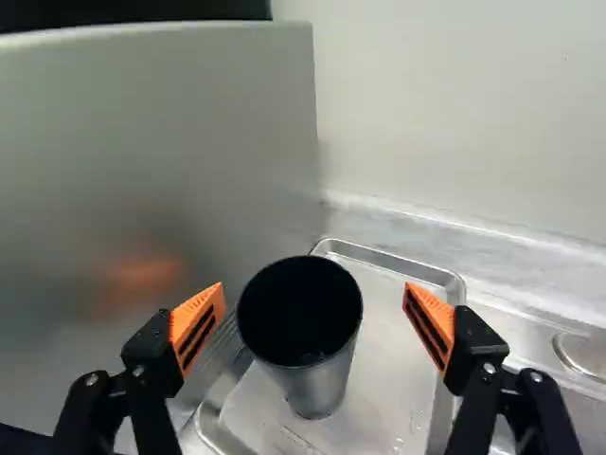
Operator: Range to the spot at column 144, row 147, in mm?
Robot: 129
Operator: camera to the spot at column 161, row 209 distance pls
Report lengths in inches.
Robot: 5.8
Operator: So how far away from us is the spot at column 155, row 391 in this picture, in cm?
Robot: 9.6
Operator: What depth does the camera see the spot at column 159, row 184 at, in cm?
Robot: 14.1
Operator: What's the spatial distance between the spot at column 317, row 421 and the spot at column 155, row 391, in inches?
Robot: 8.2
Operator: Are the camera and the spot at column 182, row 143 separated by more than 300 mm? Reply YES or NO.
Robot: NO
